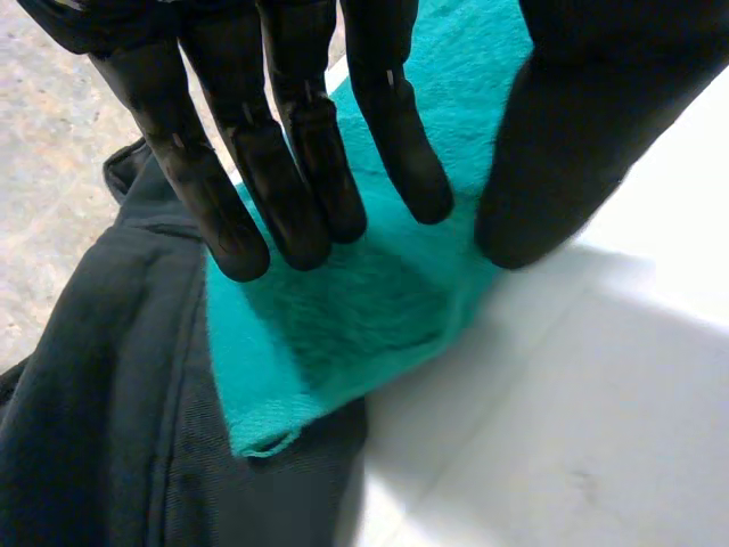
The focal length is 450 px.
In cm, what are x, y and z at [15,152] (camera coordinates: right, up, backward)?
(-37.9, 13.6, -48.0)

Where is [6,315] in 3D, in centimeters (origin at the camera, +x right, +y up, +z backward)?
(-41.6, -4.4, -51.2)

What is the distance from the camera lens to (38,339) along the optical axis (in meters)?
0.531

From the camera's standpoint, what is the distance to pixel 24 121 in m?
0.478

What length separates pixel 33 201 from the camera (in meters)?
0.498

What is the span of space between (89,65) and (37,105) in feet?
0.231

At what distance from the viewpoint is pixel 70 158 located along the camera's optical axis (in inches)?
19.84

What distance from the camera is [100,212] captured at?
20.88 inches

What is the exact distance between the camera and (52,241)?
51.6 cm

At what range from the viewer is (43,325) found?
0.529m

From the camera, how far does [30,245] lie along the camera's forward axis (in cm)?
50.6

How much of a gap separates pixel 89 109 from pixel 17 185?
4.48 inches

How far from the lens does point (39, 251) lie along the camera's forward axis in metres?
0.512

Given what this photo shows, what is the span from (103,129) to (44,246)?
152 millimetres

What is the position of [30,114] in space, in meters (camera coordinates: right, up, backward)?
(-0.362, 0.176, -0.478)
